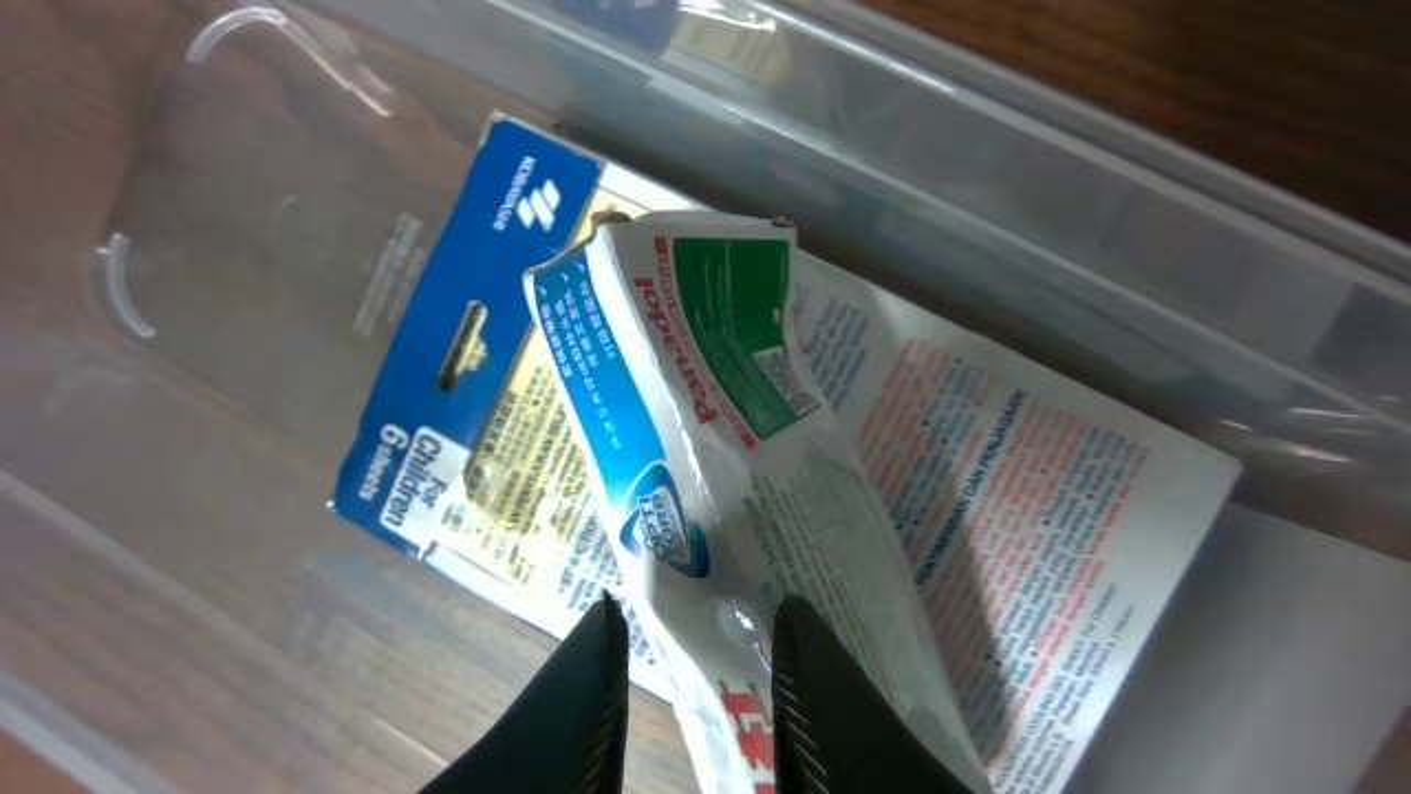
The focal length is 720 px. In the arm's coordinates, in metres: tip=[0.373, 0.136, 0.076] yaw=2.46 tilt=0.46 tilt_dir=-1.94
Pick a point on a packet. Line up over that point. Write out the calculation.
Packet: at (741, 517)
Spot straight below the gripper: (700, 650)
Error right in the picture: about 0.005 m
Error up in the picture: about 0.019 m
Picture right, in the arm's axes = (cos(yaw), sin(yaw)) = (cos(2.46), sin(2.46)) = (-0.777, 0.630)
Picture up, in the arm's axes = (-sin(yaw), cos(yaw)) = (-0.630, -0.777)
Move = error right * picture right + error up * picture up = 0.005 * (-0.777, 0.630) + 0.019 * (-0.630, -0.777) = (-0.016, -0.012) m
New position = tip + move = (0.373, 0.136) + (-0.016, -0.012) = (0.357, 0.124) m
Distance to move = sqrt((-0.016)^2 + (-0.012)^2) = 0.02000 m
Lined up before moving (within 0.02 m)? 0.02000 >= 0.02, so no
